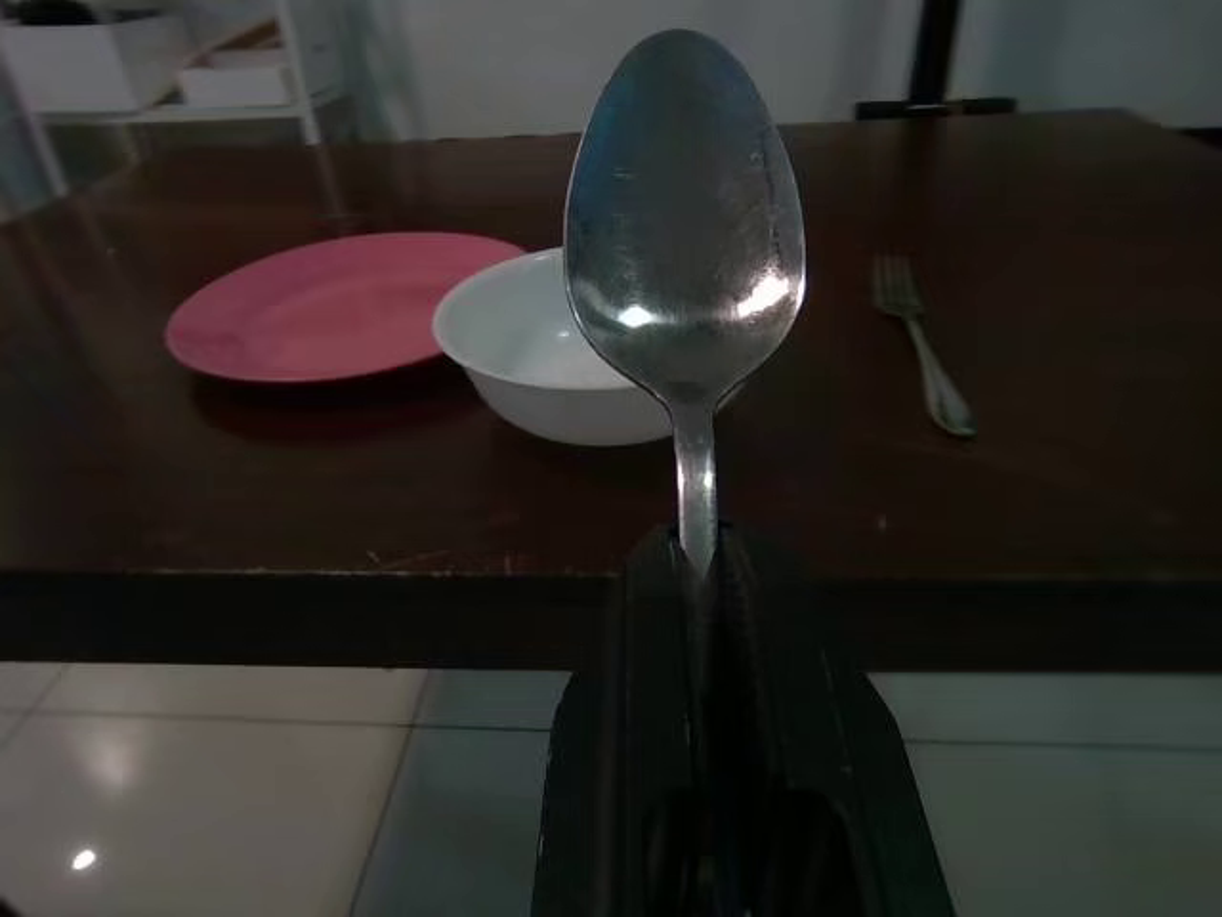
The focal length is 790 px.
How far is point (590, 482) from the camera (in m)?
0.32
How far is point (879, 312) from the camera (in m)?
0.43
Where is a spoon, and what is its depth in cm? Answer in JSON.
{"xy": [686, 230], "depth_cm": 13.0}
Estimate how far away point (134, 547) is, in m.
0.30
